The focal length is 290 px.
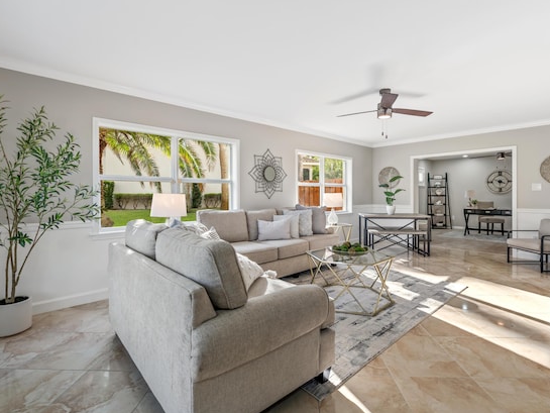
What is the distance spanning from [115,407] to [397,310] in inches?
94.6

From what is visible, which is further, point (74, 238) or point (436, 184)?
point (436, 184)

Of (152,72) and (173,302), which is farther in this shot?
(152,72)

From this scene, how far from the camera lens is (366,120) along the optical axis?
501cm

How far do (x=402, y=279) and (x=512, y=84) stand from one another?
2.67 m

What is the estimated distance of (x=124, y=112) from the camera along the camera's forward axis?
3541mm

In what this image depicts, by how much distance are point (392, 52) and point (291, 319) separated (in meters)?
2.43

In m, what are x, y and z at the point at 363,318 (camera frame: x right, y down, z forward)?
(0.82, 1.03, 2.68)

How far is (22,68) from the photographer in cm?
289

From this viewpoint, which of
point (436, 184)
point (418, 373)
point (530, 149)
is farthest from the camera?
point (436, 184)

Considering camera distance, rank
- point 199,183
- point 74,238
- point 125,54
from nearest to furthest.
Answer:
1. point 125,54
2. point 74,238
3. point 199,183

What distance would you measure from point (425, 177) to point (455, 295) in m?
7.03

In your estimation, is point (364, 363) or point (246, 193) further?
point (246, 193)

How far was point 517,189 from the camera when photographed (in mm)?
5264

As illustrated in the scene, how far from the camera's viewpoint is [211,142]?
449cm

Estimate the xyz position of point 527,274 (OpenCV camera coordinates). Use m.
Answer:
(3.58, 0.96, 4.07)

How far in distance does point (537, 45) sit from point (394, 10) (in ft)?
4.87

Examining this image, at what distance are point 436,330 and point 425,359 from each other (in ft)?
1.75

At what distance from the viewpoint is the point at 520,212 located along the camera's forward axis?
17.2 feet

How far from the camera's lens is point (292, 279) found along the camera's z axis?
4.00 m

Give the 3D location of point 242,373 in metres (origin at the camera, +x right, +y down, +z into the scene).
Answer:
(-0.15, 0.76, 1.36)

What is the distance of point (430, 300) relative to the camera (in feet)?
10.2

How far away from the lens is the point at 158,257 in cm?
176
